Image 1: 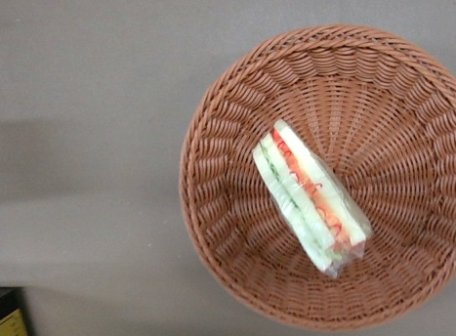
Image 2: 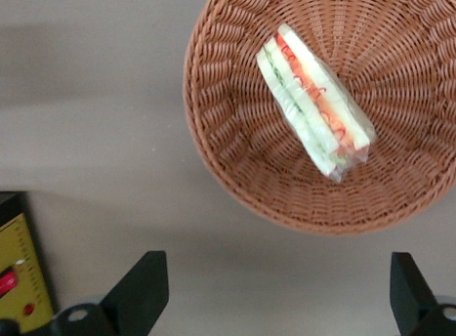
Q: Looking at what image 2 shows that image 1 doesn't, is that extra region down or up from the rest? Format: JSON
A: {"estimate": "down"}
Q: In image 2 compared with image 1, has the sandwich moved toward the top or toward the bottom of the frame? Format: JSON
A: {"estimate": "toward the top"}
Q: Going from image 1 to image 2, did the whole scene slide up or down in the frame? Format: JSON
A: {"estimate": "up"}
